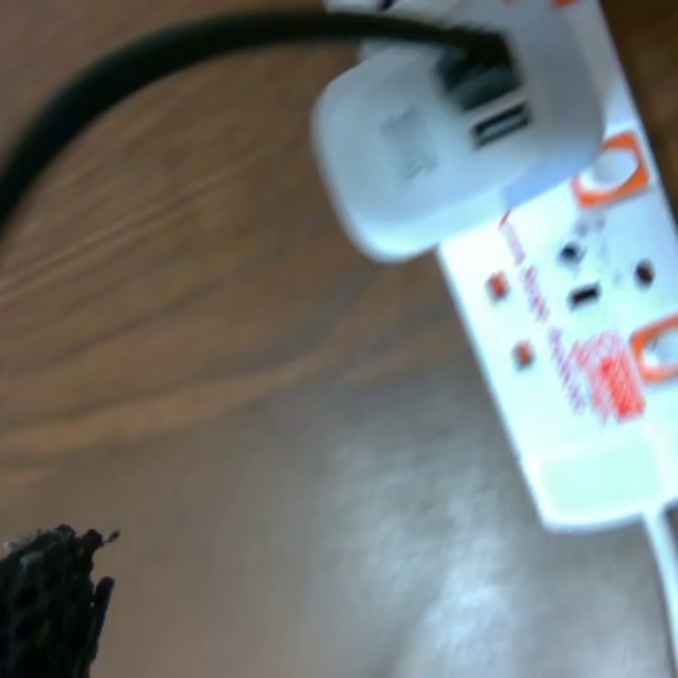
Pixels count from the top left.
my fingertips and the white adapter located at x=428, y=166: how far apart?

3.7 inches

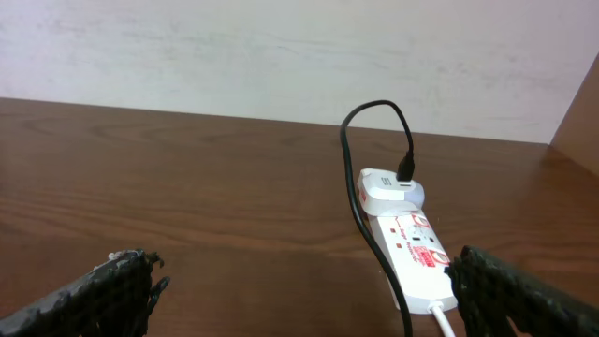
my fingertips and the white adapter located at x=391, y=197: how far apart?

10.5 inches

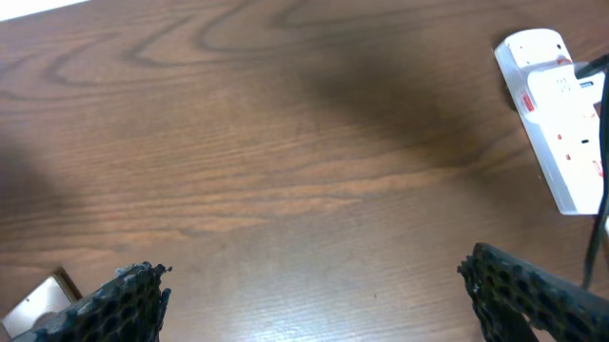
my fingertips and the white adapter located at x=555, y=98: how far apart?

13.3 inches

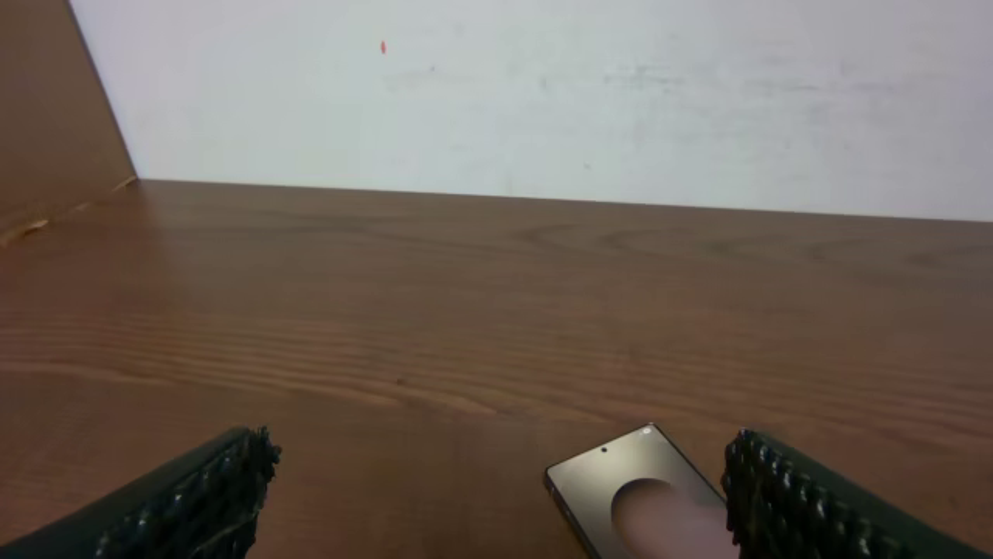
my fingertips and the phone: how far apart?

7.6 inches

